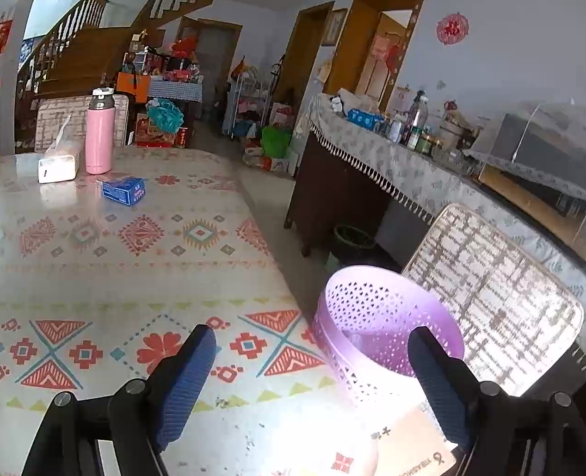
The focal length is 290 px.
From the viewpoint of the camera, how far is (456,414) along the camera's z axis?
0.06m

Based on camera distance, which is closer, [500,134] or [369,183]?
[500,134]

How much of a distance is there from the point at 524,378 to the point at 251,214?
2.051ft

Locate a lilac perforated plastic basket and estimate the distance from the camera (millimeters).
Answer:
(382, 325), 460 millimeters

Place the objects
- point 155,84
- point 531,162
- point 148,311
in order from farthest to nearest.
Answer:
1. point 155,84
2. point 531,162
3. point 148,311

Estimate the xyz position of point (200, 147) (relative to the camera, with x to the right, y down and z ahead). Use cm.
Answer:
(-115.0, -111.5, 325.8)

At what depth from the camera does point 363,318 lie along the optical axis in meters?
0.47

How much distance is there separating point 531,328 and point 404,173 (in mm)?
817

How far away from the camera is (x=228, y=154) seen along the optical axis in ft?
10.65

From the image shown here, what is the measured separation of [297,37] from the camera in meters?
3.25

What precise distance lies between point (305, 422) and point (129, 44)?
11.409 ft

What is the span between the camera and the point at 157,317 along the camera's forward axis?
0.27 metres

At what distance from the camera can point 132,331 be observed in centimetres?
24.5

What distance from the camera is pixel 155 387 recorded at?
0.230 ft

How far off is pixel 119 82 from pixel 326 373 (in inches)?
114.45

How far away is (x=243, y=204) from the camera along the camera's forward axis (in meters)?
0.55

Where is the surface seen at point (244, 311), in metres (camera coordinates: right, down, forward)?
(-0.056, 0.083, 0.314)

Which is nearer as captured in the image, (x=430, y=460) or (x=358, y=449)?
(x=358, y=449)
